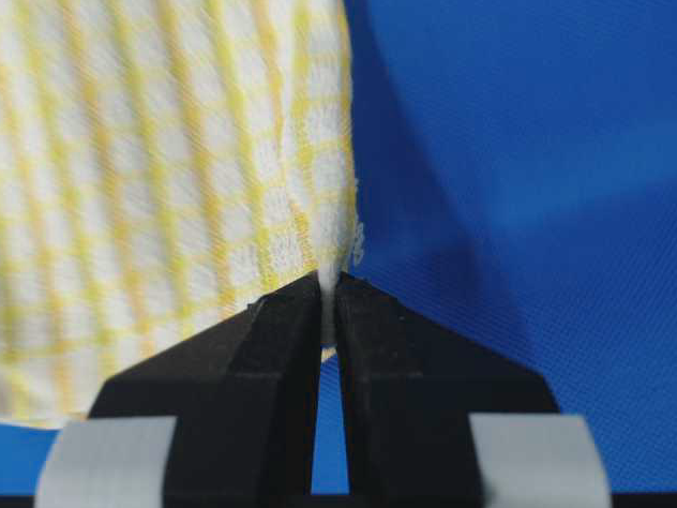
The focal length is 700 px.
From this vantage point, how far off is the yellow towel at (165, 159)? I need it in metres. Reply in plain English.
0.192 m.

So how far away from us is point (501, 47) in this picture? I need it in metres. Reply in plain English.
It's roughly 0.186 m from the lens.

Calculate the distance from point (68, 120) to point (178, 325). I need it in metres. Reply in plain English.
0.063 m or so.

Between point (454, 23) and the yellow towel at (165, 159), what's the distance? I need it in metres. Reply in plain English.
0.087 m or so.

Looking at this photo, what's the depth of point (541, 342)? I need it in metres. Reply in plain English.
The depth is 0.185 m.

In this picture, how far from the camera is point (454, 23)? I need it in metres. Reply in plain English.
I'd say 0.188 m.

Nearer to camera: point (178, 325), or point (415, 493)? Reply in plain English.
The closer one is point (415, 493).

From this vantage point, how far off is point (68, 120)? I need it in metres. Reply in plain English.
The camera is 0.188 m from point (68, 120).

